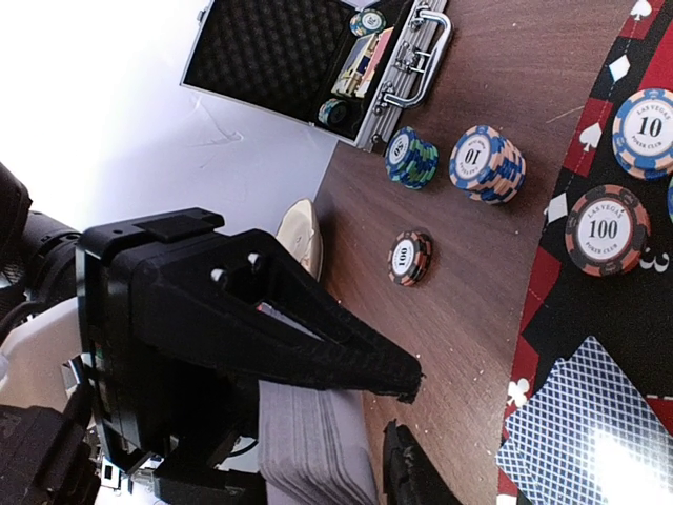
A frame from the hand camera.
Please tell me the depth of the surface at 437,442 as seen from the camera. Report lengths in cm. Approx. 19.1 cm.
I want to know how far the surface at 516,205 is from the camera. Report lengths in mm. Approx. 185 mm.
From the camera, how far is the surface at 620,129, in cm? Approx. 12.1 cm.
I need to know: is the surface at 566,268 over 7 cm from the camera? Yes.
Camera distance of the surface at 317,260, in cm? Approx. 40.4 cm.
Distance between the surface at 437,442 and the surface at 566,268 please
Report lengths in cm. Approx. 12.7 cm.
